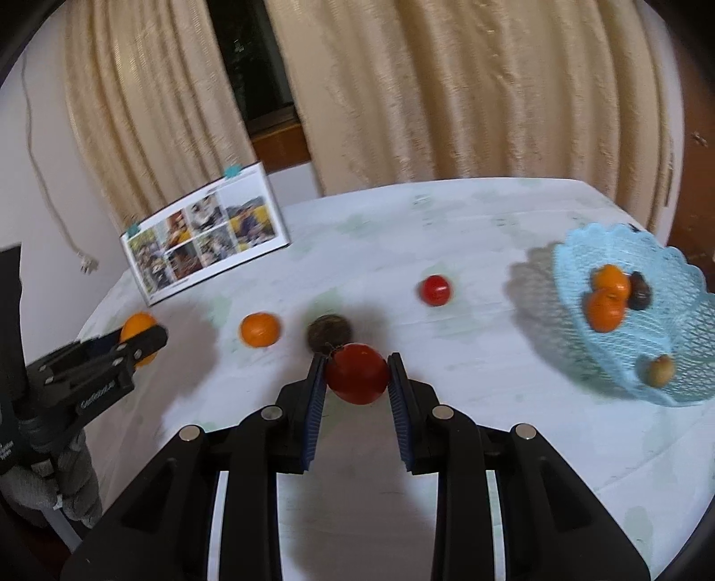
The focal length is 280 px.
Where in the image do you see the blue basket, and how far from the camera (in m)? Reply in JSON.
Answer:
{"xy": [581, 250], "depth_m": 0.199}

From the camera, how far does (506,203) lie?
14.53 inches

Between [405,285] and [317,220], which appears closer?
[405,285]

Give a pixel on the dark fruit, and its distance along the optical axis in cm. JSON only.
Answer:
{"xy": [330, 333], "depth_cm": 22.8}

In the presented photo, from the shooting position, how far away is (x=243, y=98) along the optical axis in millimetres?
768

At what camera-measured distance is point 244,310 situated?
316 mm

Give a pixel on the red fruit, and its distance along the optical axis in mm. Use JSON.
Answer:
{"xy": [356, 373], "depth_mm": 109}

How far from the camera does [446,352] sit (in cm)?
20.7

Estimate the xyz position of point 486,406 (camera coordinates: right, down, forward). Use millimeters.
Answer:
(91, 78, 162)

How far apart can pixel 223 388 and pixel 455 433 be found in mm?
229

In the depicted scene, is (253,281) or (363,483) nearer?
(363,483)

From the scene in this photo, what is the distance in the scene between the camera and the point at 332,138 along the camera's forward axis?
0.60 metres

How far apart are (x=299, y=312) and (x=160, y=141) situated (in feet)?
2.32

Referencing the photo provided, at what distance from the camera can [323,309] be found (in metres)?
0.28

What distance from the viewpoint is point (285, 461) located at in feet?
0.21

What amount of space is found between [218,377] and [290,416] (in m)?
0.20

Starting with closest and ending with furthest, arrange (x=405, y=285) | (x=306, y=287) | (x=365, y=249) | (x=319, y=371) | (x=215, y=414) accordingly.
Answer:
1. (x=319, y=371)
2. (x=215, y=414)
3. (x=405, y=285)
4. (x=306, y=287)
5. (x=365, y=249)

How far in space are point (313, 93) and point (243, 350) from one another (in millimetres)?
582

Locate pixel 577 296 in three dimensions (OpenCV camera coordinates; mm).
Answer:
(201, 3, 188)

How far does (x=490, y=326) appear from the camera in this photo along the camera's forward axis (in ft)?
0.70
